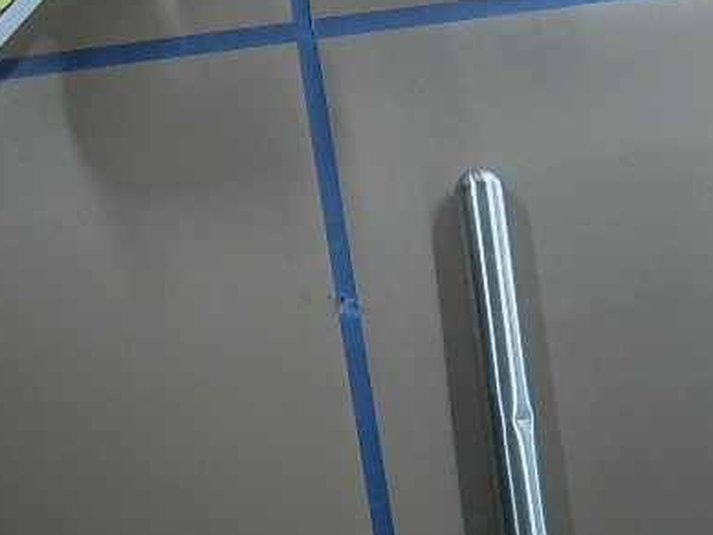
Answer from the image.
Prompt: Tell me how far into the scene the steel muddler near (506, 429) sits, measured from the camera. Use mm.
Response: 383mm

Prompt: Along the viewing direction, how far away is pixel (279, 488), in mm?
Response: 398mm

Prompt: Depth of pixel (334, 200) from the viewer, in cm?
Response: 41.1cm

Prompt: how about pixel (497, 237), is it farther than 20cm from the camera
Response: yes

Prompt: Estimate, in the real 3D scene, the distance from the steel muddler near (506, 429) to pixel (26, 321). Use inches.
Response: 8.9in

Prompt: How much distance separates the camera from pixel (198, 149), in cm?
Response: 41.3cm

